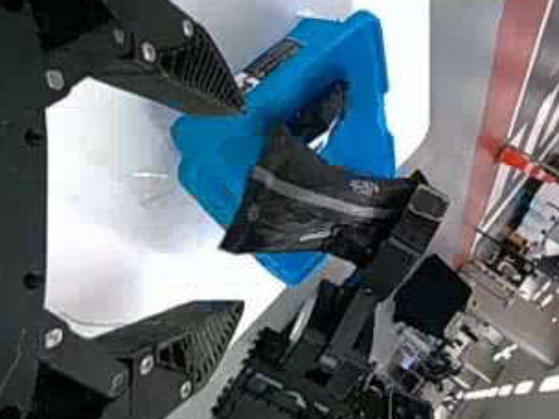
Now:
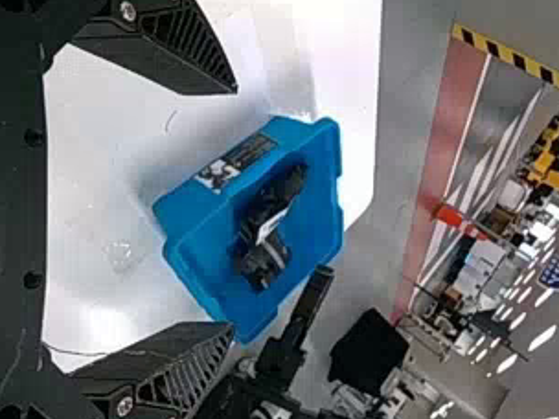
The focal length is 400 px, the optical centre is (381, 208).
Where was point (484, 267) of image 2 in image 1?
[551, 212]
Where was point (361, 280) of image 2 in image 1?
hidden
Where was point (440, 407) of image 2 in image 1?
[503, 349]
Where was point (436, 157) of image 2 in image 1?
[499, 94]
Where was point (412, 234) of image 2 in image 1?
[474, 175]
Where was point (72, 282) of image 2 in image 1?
[95, 215]
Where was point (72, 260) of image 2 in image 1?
[89, 190]
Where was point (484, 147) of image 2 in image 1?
[552, 82]
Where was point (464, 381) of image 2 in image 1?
[529, 325]
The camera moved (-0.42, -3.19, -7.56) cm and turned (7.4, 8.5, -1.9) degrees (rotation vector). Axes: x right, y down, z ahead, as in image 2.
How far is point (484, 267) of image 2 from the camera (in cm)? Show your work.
Match in image 1: (551, 212)
Lens distortion: small
Corrected for the turn = (551, 212) rotated by (-7.4, -8.5, 1.9) degrees = (485, 267)
Shift in x = 485 − 484 = 1 px, too small to triangulate
Depth by eye ≈ 853.4 cm
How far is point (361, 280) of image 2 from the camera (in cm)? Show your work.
Match in image 1: hidden, so can't triangulate
Depth by eye ≈ 422.9 cm
